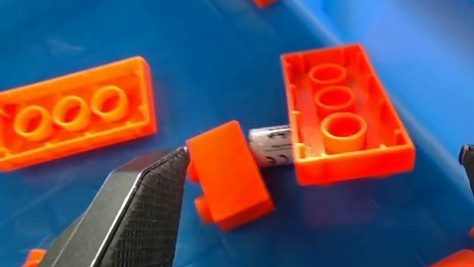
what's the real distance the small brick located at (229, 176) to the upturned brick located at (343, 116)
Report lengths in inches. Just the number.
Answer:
1.7
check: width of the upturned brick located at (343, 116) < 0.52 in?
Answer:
no
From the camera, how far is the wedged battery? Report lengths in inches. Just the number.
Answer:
5.4
